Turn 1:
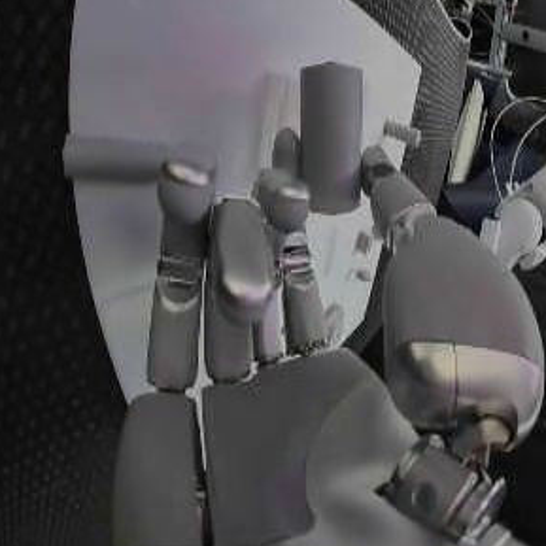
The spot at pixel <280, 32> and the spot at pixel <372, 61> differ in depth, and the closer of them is the spot at pixel <280, 32>.
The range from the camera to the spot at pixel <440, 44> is 0.287m.
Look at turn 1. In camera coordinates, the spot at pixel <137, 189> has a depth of 0.122m.
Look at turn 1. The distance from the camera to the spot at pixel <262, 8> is 0.115m.
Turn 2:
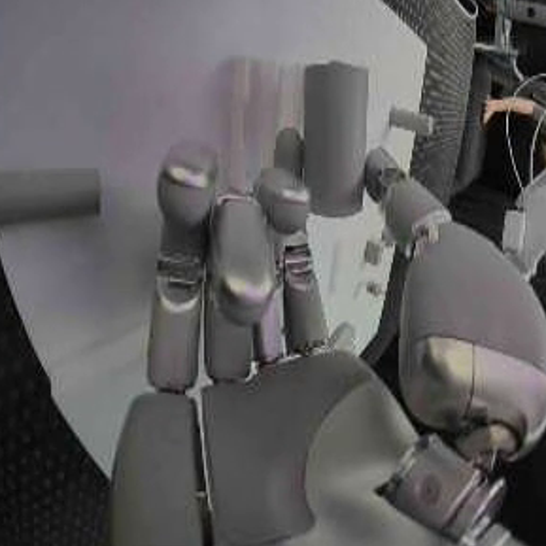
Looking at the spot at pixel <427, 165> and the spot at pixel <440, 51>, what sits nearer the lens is the spot at pixel <440, 51>.
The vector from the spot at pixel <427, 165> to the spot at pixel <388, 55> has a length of 0.237m.
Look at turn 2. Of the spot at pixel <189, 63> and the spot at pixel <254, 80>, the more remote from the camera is the spot at pixel <254, 80>.
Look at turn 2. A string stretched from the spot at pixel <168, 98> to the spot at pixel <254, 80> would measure 0.046m.
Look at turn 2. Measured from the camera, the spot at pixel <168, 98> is 0.096m away.
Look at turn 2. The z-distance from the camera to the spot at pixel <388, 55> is 0.176m.
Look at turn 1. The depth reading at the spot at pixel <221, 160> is 0.145m.
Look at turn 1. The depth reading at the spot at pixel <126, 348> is 0.155m.
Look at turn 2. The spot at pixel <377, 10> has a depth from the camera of 0.146m.
